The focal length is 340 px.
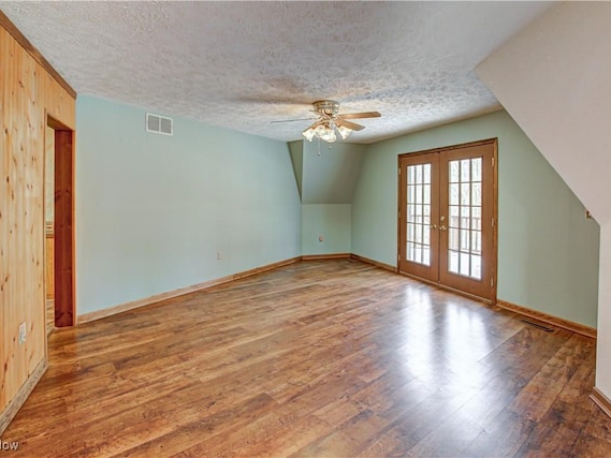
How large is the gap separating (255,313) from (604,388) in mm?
3021

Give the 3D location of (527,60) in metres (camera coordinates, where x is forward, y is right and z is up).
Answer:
(2.24, 1.46, 1.11)

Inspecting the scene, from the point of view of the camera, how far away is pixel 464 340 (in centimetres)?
317

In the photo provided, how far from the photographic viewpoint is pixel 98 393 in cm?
225

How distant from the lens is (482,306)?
4.19m

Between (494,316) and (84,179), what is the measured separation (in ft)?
15.3

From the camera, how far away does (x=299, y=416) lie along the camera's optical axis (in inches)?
80.3

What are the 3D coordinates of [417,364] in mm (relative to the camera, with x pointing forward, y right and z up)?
(2709, 891, -1080)

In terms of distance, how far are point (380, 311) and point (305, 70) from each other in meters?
2.73

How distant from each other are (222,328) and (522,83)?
10.8 feet

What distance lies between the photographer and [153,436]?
185 cm

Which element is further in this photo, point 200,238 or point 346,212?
point 346,212

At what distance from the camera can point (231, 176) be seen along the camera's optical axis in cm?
523

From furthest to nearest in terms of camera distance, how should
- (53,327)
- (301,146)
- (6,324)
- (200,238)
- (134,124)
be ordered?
(301,146) → (200,238) → (134,124) → (53,327) → (6,324)

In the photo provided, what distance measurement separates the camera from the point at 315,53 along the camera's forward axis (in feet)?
8.11

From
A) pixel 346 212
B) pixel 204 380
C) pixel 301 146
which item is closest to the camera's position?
pixel 204 380

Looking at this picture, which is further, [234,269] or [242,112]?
[234,269]

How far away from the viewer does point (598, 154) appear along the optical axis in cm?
202

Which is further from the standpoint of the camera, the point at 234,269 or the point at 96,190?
the point at 234,269

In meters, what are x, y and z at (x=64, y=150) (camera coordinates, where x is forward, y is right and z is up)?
(3.29, -2.35, 0.77)

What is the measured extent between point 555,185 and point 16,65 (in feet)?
15.3

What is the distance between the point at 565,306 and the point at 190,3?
4.19 m

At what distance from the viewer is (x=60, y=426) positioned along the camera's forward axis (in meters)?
1.92
